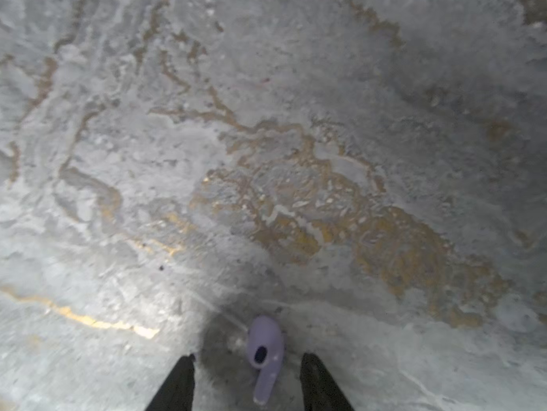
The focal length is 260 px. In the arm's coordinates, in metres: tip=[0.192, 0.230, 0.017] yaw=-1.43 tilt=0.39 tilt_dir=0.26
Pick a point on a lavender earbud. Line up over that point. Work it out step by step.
Lavender earbud: pixel (265, 349)
Where the gripper would land: (246, 361)
Error right in the picture: about 0.007 m
Error up in the picture: about 0.005 m
Picture right, in the arm's axes = (cos(yaw), sin(yaw)) = (cos(-1.43), sin(-1.43)) = (0.140, -0.990)
Picture up, in the arm's axes = (-sin(yaw), cos(yaw)) = (0.990, 0.140)
Move = error right * picture right + error up * picture up = 0.007 * (0.140, -0.990) + 0.005 * (0.990, 0.140) = (0.006, -0.006) m
Target = tip + move = (0.192, 0.230) + (0.006, -0.006) = (0.198, 0.224) m
Distance to move = sqrt(0.006^2 + (-0.006)^2) = 0.008 m
Lined up already (within 0.02 m)? 0.008 < 0.02, so yes
